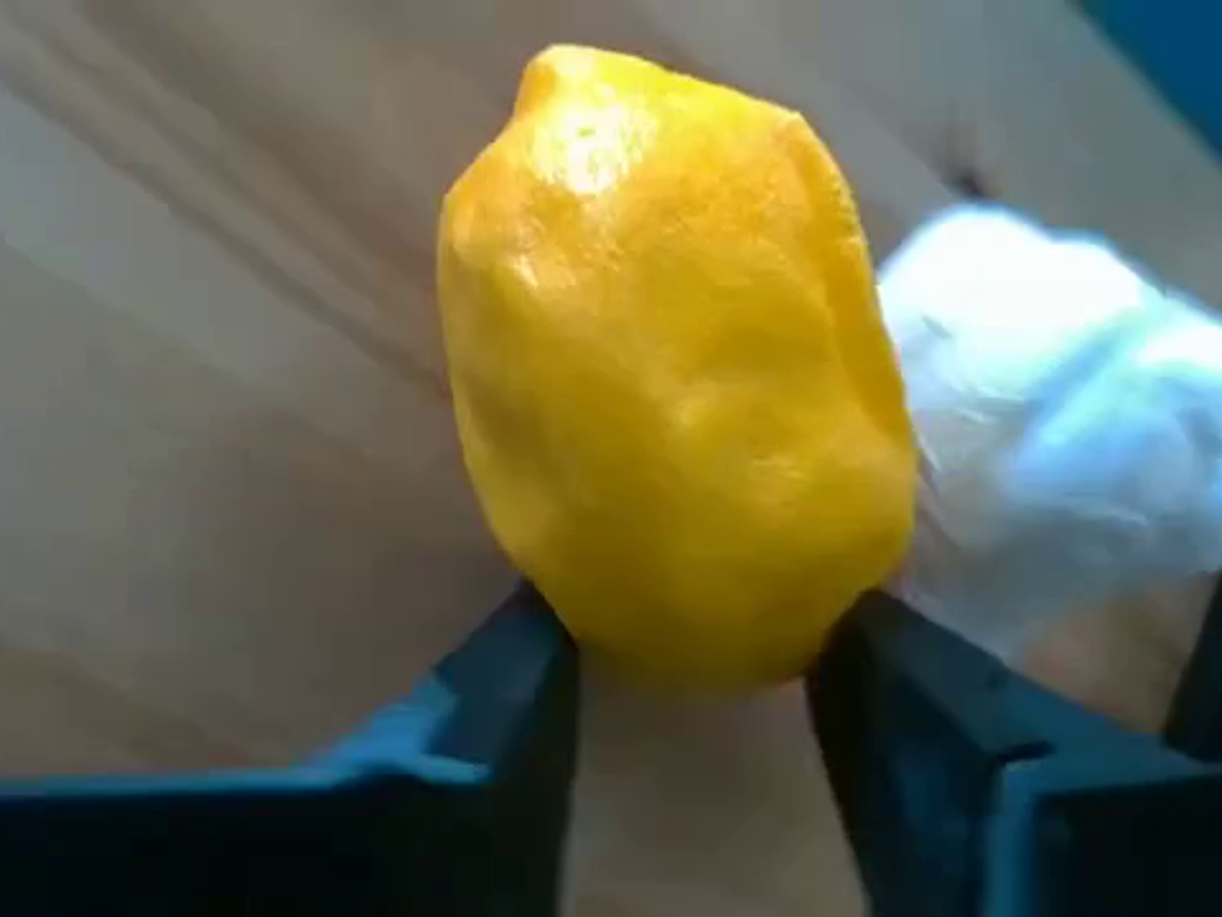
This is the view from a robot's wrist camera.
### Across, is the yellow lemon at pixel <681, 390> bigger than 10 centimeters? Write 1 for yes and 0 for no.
0

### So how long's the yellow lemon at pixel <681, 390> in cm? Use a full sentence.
The estimated length of the yellow lemon at pixel <681, 390> is 6.4 centimeters.

